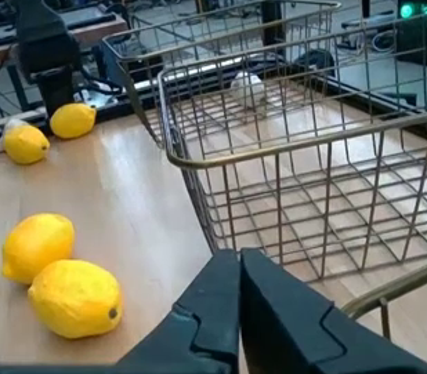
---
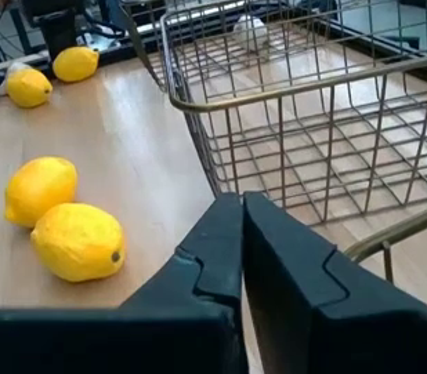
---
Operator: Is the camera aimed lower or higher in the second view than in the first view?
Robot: lower
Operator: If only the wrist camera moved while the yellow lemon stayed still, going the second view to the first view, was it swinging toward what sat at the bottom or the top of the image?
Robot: the top
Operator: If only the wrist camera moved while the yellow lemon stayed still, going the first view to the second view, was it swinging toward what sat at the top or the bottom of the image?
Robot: the bottom
